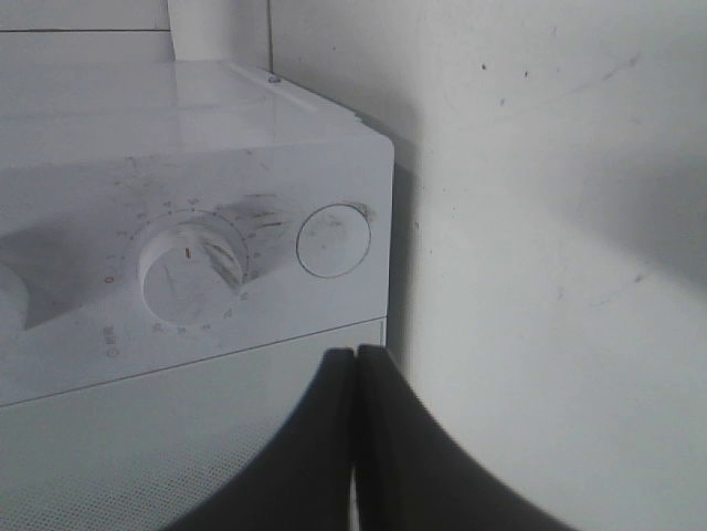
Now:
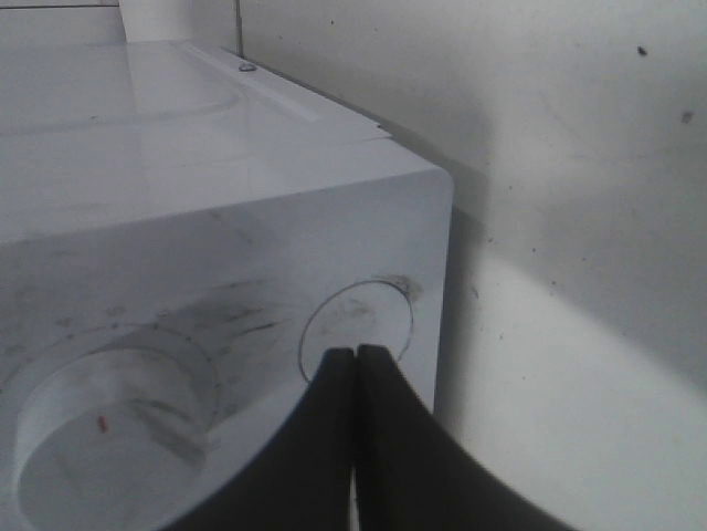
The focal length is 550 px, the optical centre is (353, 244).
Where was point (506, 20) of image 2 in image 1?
[427, 49]
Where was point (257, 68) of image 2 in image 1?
[282, 80]
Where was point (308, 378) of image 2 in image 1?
[301, 263]
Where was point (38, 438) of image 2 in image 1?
[154, 258]
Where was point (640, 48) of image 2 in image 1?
[483, 65]
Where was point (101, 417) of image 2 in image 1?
[187, 248]
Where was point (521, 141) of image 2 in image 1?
[436, 122]
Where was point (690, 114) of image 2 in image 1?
[503, 100]
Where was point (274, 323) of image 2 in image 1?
[281, 222]
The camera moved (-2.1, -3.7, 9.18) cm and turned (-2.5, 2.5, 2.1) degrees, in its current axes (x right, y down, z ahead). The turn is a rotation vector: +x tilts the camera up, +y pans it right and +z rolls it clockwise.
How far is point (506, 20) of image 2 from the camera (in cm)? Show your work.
Same point in image 1: (427, 49)
Lens distortion: small
With the camera's turn undone = (427, 49) rotated by (2.5, -2.5, -2.1) degrees = (396, 20)
Disparity in x = 396 - 506 = -110 px
Pixels from centre = 396 - 353 = 43 px
Depth = (focal length · move right - pixels from centre · move ahead) / disparity = (550 · (-2.1) - 43 · 9.18) / (-110) = (-1155 - 394.74) / (-110) = -1549.74 / (-110) = 14.1 cm
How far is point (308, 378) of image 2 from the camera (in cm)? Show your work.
Same point in image 1: (301, 263)
Lens distortion: small
With the camera's turn undone = (301, 263) rotated by (2.5, -2.5, -2.1) degrees = (277, 241)
Disparity in y = 241 - 378 = -137 px
Pixels from centre = 241 - 244 = -3 px
Depth = (focal length · move down - pixels from centre · move ahead) / disparity = (550 · (-3.7) - (-3) · 9.18) / (-137) = (-2035 - (-27.54)) / (-137) = -2007.46 / (-137) = 14.7 cm
